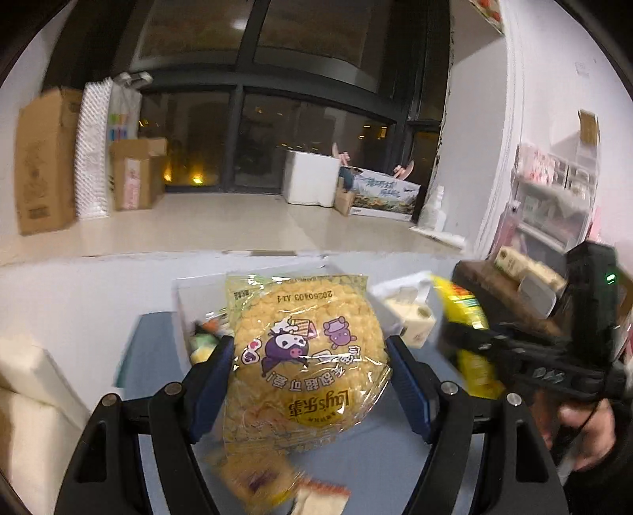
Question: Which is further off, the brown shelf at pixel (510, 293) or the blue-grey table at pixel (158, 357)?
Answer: The brown shelf.

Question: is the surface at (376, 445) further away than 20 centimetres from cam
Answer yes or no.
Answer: Yes.

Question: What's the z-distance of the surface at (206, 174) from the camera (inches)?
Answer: Roughly 31.8 inches.

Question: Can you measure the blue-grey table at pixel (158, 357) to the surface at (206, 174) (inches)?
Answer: Roughly 28.4 inches.

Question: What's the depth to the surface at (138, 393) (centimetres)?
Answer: Roughly 25.3 centimetres.

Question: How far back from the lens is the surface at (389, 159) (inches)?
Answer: Roughly 39.2 inches.

